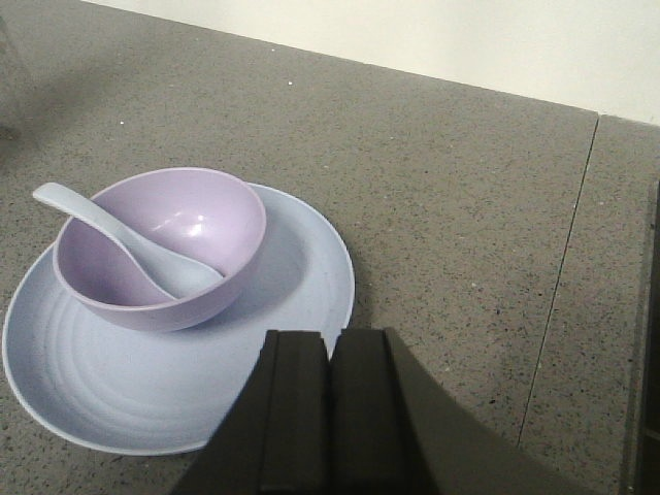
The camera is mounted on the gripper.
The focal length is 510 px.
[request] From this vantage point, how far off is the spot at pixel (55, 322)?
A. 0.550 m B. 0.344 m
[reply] B. 0.344 m
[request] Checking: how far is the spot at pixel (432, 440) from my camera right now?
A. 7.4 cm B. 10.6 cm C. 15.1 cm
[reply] A. 7.4 cm
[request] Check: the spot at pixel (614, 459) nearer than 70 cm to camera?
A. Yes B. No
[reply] A. Yes
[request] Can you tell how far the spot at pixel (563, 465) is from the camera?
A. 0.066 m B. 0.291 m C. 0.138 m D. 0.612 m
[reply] B. 0.291 m
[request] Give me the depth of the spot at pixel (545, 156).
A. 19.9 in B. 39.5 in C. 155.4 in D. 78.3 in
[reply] A. 19.9 in
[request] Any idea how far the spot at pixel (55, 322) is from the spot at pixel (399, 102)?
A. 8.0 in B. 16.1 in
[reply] B. 16.1 in
